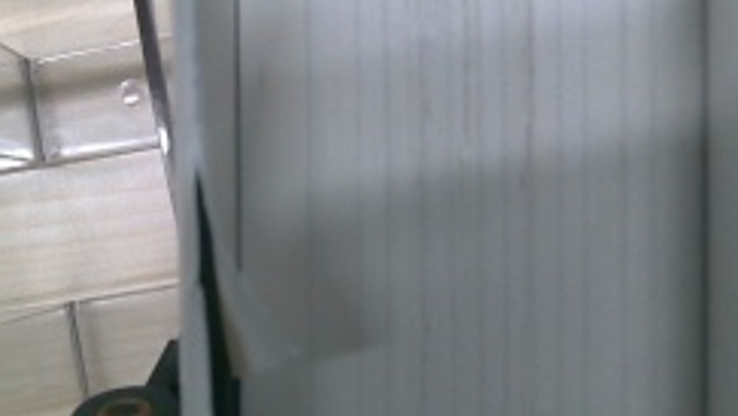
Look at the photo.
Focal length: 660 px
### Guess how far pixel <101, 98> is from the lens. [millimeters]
260

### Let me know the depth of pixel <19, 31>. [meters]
0.259

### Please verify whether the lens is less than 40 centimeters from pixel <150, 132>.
yes

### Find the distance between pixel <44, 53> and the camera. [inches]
10.2

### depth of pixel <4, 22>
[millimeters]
259

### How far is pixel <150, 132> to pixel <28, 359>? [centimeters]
10.5

